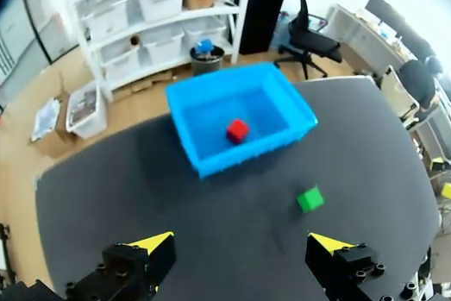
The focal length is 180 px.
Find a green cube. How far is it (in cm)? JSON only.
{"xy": [310, 199], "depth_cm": 29.1}
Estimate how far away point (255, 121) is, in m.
0.362
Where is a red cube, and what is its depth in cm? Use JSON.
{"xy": [237, 130], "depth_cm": 31.3}
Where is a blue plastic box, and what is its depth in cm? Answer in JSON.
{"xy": [254, 95], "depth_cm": 38.5}
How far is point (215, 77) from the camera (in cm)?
30.6
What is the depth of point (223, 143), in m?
0.334
